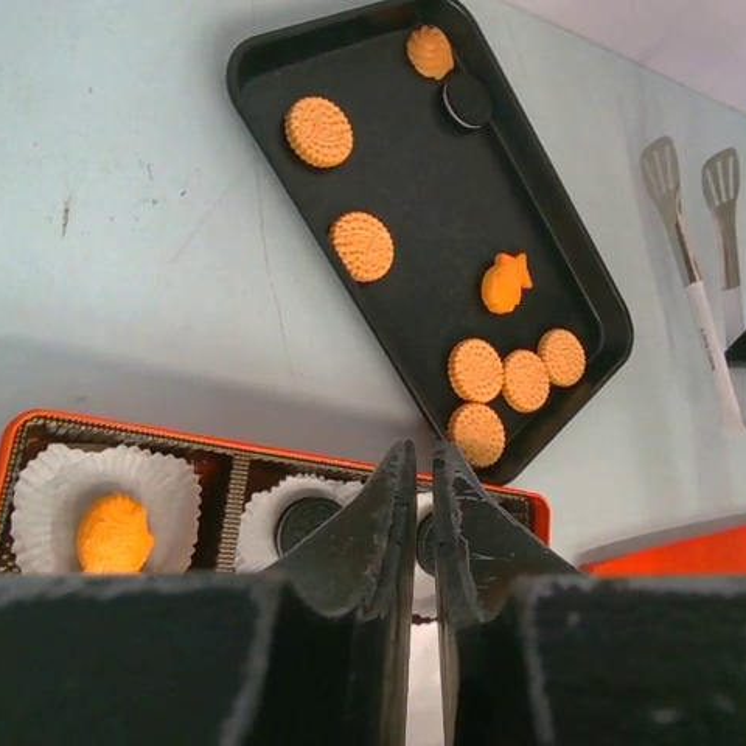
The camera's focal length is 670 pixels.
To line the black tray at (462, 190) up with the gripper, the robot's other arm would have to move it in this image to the left.
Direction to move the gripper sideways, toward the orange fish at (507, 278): right.
